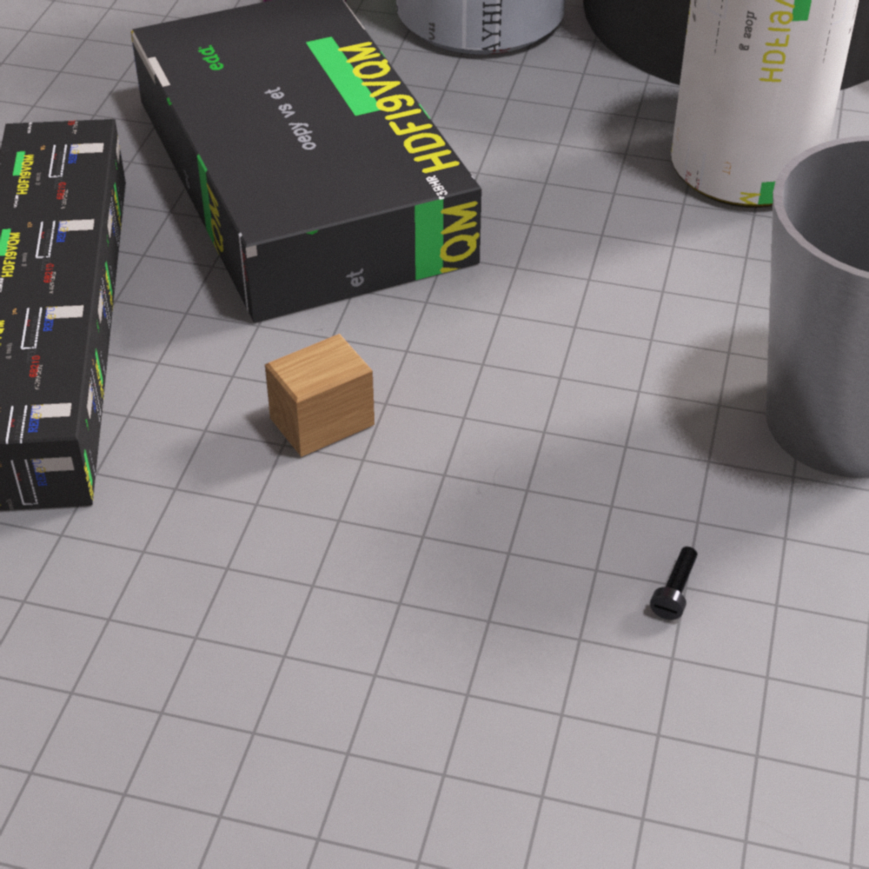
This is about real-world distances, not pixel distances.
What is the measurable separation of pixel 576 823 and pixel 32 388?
0.782ft

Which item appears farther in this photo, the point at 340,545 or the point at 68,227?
the point at 68,227

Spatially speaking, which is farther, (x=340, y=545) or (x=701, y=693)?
(x=340, y=545)

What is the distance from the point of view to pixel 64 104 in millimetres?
733

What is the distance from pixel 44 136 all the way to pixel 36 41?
140mm

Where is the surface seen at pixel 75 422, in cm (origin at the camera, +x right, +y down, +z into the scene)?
(-12.2, -0.4, 53.5)

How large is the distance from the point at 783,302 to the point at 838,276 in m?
0.035

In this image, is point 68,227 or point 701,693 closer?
point 701,693

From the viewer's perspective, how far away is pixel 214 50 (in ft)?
2.273

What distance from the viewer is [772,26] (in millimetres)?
611

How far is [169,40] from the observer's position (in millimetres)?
699

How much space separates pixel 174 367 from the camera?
60.5 cm

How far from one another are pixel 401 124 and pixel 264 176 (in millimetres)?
65

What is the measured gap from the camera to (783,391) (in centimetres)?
55.4

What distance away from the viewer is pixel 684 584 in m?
0.521

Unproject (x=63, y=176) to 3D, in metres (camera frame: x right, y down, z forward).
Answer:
(-0.150, -0.104, 0.635)

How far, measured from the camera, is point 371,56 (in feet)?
2.263
